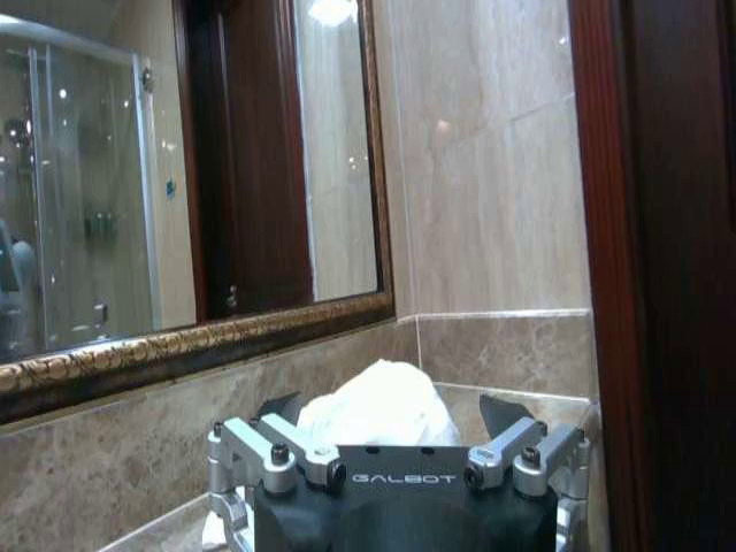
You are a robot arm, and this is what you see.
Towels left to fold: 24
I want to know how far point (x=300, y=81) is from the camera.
The z-distance from the camera to point (x=300, y=81) is 111.2 cm.
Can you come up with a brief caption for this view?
Gripper facing a bathroom corner
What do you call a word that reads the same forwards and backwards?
A word like that is called a palindrome.
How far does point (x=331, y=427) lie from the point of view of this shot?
Along the camera's viewing axis, point (x=331, y=427) is 42.6 cm out.
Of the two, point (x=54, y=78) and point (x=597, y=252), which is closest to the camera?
Of point (x=597, y=252) and point (x=54, y=78), the one nearer the lens is point (x=597, y=252).
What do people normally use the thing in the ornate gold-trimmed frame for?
It's a mirror, which people use to see their own reflection, for example when grooming.
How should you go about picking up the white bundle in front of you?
Close your fingers gently on a loose fold and lift slowly so it doesn't drag or snag.
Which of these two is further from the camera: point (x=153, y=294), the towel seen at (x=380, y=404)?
Between point (x=153, y=294) and the towel seen at (x=380, y=404), the one lying at greater depth is point (x=153, y=294).
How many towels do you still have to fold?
I still have 24 towels to fold.
